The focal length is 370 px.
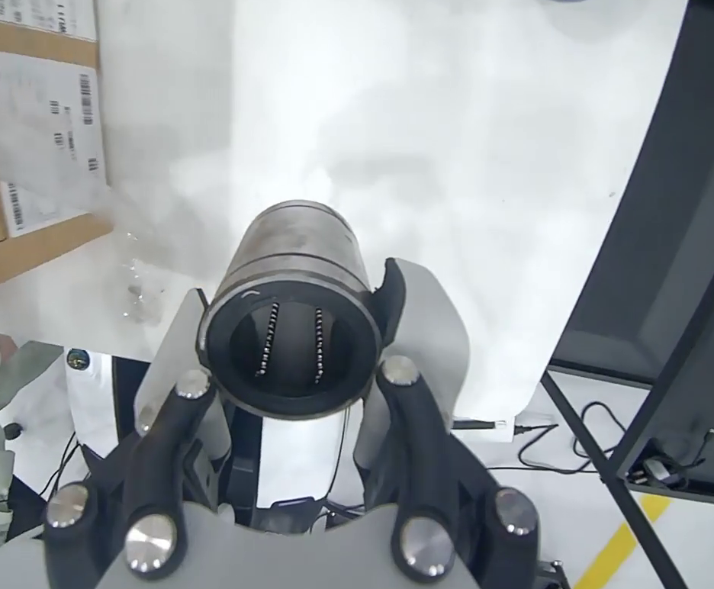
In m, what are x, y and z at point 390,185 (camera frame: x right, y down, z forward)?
(0.022, -0.079, 0.268)

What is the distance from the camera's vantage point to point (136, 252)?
293mm

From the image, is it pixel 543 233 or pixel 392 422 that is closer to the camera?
pixel 392 422

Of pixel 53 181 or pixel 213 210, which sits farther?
pixel 213 210

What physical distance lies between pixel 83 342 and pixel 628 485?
0.812 m

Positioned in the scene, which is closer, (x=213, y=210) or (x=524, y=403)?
(x=213, y=210)

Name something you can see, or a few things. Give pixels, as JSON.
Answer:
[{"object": "steel cylindrical bearing", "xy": [292, 301]}]

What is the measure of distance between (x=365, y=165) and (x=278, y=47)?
9.7 cm

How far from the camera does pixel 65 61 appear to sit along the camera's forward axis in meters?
0.200

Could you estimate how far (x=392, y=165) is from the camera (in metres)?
0.262

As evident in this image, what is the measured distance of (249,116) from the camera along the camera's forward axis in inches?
9.78

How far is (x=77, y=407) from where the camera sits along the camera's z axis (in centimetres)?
68.3

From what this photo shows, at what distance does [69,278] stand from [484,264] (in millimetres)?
369

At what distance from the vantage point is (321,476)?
0.736 metres

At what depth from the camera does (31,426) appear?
1041 mm

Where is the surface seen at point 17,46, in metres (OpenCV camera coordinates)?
(-0.190, -0.141, 0.165)

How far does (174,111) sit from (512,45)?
23.3 cm

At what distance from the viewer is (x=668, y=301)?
2.919 ft
